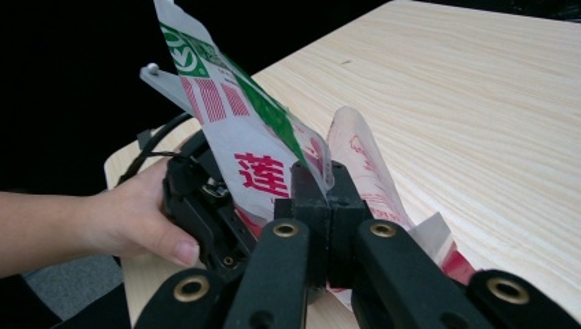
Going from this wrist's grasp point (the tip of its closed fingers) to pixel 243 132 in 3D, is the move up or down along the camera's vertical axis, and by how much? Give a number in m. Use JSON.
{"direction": "up", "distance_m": 0.018}

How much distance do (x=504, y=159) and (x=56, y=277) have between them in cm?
151.6

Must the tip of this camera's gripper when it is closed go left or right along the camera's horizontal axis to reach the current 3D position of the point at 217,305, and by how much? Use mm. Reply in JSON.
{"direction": "left", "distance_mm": 22}

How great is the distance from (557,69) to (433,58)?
0.430ft

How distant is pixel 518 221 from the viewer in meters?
0.223

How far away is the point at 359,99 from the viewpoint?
382 millimetres

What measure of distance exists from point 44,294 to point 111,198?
131.2 cm

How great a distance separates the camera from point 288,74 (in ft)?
1.556

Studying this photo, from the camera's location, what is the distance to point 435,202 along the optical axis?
252mm

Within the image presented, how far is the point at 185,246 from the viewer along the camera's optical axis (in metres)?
0.190

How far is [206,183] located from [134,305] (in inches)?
5.86

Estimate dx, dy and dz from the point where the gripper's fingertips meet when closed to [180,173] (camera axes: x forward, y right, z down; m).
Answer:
(0.084, -0.081, 0.000)

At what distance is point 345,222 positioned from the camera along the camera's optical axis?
0.079 metres

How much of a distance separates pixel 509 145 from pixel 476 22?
0.866 ft

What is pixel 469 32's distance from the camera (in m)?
0.424

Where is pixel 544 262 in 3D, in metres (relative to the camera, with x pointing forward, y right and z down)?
(0.199, 0.172, 0.066)

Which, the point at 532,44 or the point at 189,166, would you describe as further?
the point at 532,44

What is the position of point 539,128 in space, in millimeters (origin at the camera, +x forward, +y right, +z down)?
(277, 234, -34)

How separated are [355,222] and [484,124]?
0.946 ft

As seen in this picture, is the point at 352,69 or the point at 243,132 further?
the point at 352,69

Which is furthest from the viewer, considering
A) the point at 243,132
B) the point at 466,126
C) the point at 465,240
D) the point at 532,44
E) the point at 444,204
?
the point at 532,44

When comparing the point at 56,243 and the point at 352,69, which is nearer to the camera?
the point at 56,243

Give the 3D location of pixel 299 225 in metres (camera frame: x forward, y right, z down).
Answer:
(0.074, 0.002, 0.015)

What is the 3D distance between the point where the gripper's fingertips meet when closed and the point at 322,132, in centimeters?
24.7

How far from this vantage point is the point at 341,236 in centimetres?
7.9

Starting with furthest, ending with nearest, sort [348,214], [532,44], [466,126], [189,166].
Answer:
[532,44], [466,126], [189,166], [348,214]

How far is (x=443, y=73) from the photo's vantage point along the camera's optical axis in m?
0.374
